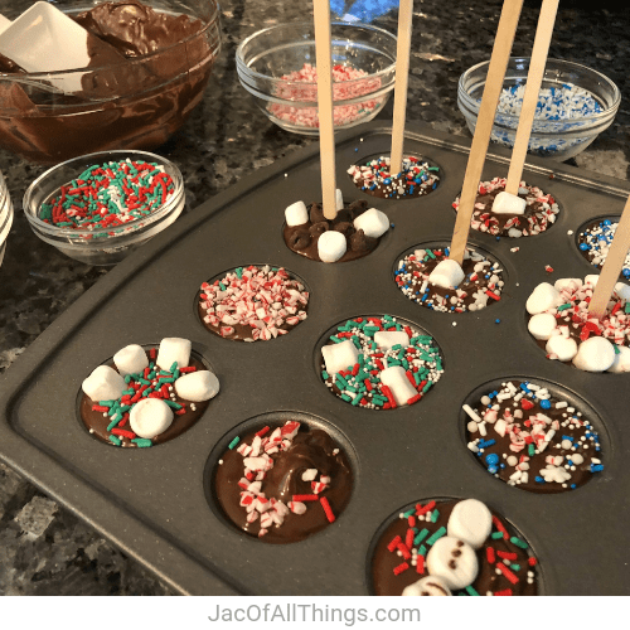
The small glass bowl at pixel 101,237 and the chocolate covered disc with sprinkles at pixel 452,553: which is further from the camera?
Answer:
the small glass bowl
Point 306,347 and the bowl of red and green sprinkles at pixel 105,203: which is further from the camera?
Answer:
the bowl of red and green sprinkles at pixel 105,203
The clear glass bowl at pixel 543,130 and point 144,426: which is further from the camera?
Answer:
the clear glass bowl at pixel 543,130
Point 80,451 and point 250,222: which is further from the camera?
Answer:
point 250,222
How distant is the clear glass bowl at pixel 543,130 from the bowl of red and green sprinkles at pixel 105,203? No need to be exact.
Answer:
20 centimetres
What is the true 3D distance from the chocolate covered disc with sprinkles at pixel 452,553 to the small glass bowl at pixel 101,237? No need to be exact.
Answer:
20 centimetres
Find the distance between point 306,347 and point 250,222. No need to be exact.
Answer:
8 centimetres
